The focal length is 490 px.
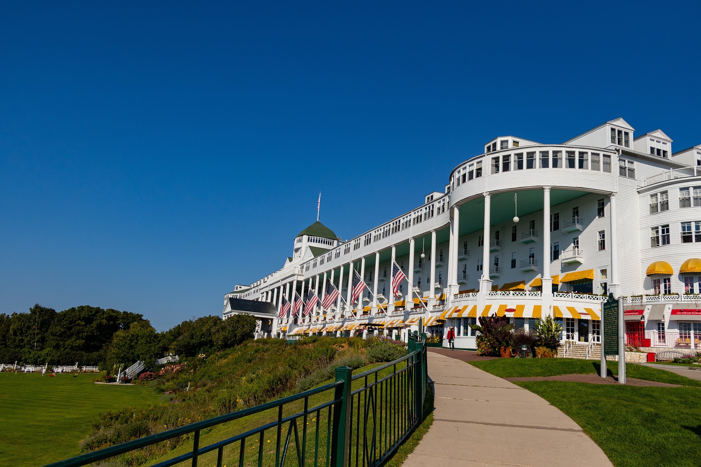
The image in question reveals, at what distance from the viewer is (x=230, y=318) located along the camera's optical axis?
66812mm

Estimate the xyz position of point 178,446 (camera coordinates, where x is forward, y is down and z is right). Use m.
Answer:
(15.55, 6.82, -5.51)

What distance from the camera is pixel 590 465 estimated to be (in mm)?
6949

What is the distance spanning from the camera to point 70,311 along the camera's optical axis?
73.7m

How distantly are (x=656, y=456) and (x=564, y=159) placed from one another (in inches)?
1364

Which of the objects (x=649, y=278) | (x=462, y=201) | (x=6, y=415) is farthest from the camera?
(x=462, y=201)

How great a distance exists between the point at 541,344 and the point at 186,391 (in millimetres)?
26747

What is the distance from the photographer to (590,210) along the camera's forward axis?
4003 cm

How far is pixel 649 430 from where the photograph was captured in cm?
881

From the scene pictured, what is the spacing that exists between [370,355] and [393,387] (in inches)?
393

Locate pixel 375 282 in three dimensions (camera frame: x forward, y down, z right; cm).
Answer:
(6209, 630, 325)

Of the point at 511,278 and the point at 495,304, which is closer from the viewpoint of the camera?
the point at 495,304

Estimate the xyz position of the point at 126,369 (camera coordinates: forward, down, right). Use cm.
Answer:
(5653, 1589, -2608)

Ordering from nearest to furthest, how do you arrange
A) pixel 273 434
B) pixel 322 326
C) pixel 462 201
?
pixel 273 434
pixel 462 201
pixel 322 326

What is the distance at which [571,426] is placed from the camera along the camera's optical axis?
9.34m

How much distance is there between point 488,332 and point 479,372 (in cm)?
971

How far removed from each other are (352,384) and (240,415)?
12.1 m

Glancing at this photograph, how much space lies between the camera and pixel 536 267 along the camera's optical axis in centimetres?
4309

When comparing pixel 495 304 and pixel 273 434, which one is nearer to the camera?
pixel 273 434

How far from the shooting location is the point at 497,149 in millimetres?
43531

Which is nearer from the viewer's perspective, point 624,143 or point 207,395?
point 207,395

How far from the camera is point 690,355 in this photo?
2758cm

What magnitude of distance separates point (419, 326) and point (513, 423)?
2238 cm
